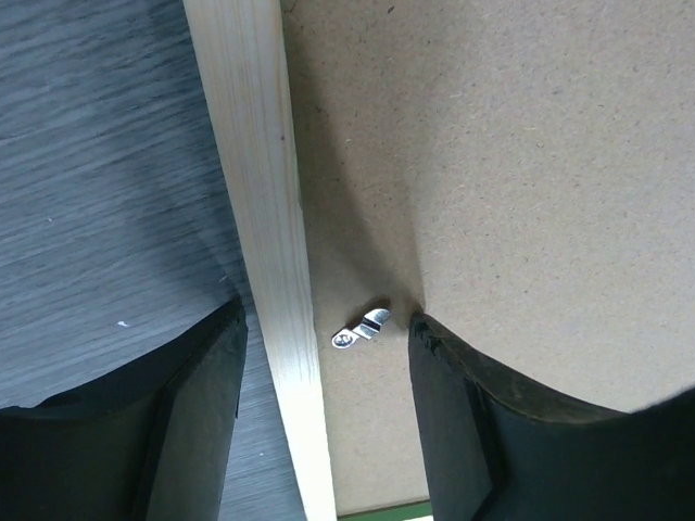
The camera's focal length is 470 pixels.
Checking: how far is the spot at pixel 262,147 from my camera right now (cm)? Number only. 10.3
In three-dimensional space, how far apart are the spot at pixel 80,224 and the small metal turn clip @ 358,328 (cm)? Number only. 8.8
Tell me the distance between the camera and the spot at pixel 80,224. Measure in cm. Number only. 11.7
What's the distance from my viewpoint to the spot at pixel 636,52 (cm)? Number only. 10.7
How far away from the viewer does the small metal turn clip @ 358,328 sit (cm)? Number only. 15.7
At what distance from the camera does the spot at pixel 283,410 appear (cm)? Number only. 17.7
